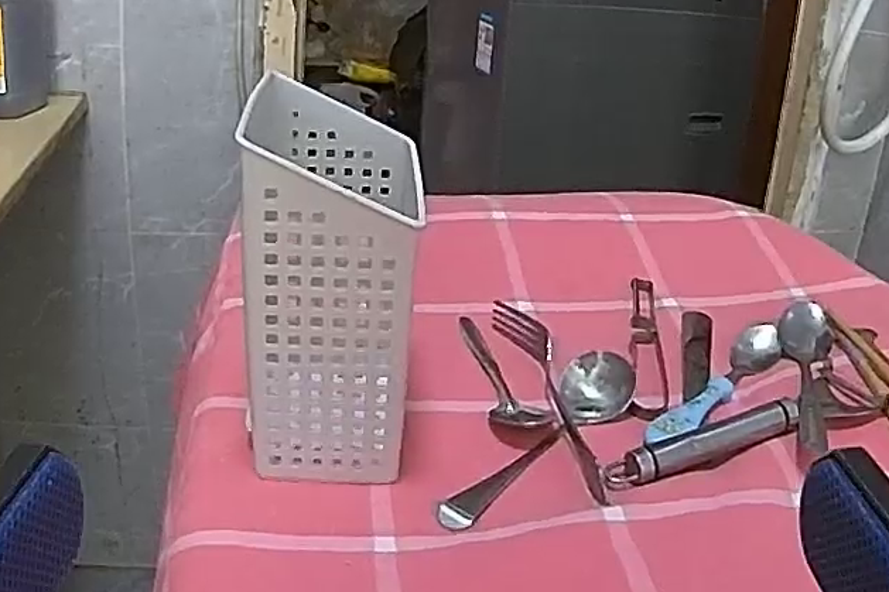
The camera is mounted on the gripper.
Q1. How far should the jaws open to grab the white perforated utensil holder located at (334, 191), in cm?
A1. 7.0

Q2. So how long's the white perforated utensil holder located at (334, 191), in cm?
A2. 19.3

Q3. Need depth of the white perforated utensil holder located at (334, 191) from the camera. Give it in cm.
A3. 34.0

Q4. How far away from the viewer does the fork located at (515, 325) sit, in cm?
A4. 55.2

